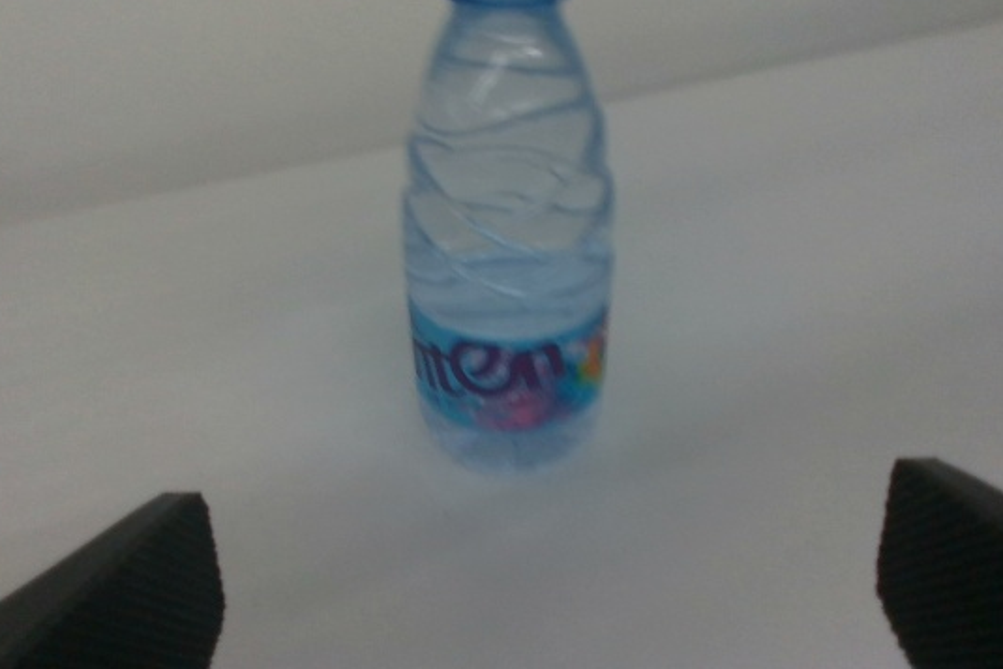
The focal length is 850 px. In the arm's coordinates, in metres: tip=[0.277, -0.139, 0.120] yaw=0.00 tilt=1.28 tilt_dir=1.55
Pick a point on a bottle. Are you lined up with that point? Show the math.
Bottle: at (497, 246)
Going straight down, the gripper lands: below the image
Gap right in the image ~ -0.005 m
Gap up in the image ~ 0.122 m
Image right, in the arm's axes = (cos(yaw), sin(yaw)) = (cos(0.00), sin(0.00)) = (1.000, 0.000)
Image up, in the arm's axes = (-sin(yaw), cos(yaw)) = (0.000, 1.000)
Move = gap right * image right + gap up * image up = -0.005 * (1.000, 0.000) + 0.122 * (0.000, 1.000) = (-0.005, 0.122) m
Target = tip + move = (0.277, -0.139) + (-0.005, 0.122) = (0.272, -0.017) m
Distance to move = sqrt((-0.005)**2 + 0.122**2) = 0.122 m
Lined up (within 0.02 m)? 0.122 >= 0.02, so no
